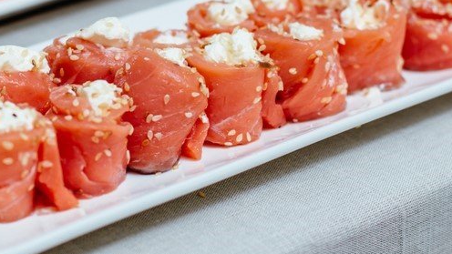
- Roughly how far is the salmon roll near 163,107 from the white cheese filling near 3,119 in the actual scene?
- 6.7 centimeters
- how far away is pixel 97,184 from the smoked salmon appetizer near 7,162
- 4.0 centimeters
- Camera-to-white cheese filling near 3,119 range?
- 66.1 centimeters
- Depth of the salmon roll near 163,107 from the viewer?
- 69.1 centimeters
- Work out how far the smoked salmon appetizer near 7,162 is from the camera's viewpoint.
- 65.2 centimeters
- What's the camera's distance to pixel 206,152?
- 70.8 centimeters
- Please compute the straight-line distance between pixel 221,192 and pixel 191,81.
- 4.6 centimeters
